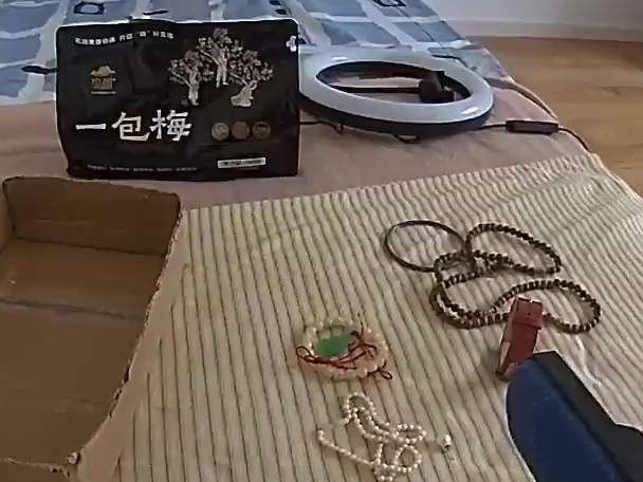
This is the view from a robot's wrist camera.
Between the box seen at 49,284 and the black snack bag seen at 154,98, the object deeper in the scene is the black snack bag.
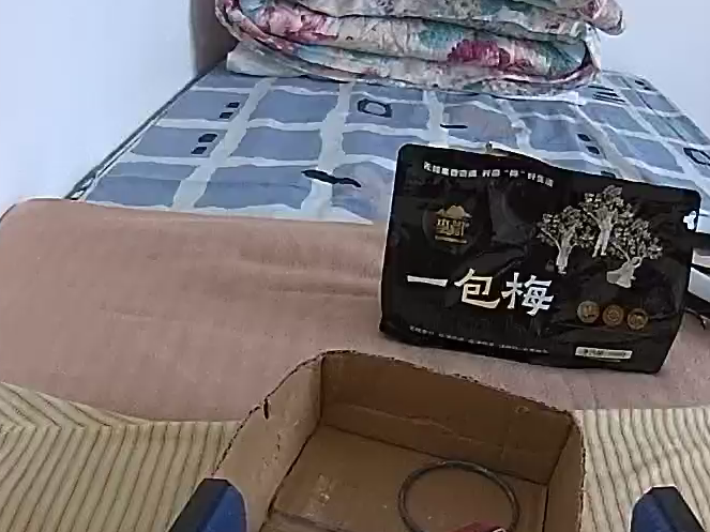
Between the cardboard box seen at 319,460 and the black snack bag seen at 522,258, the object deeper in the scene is the black snack bag.
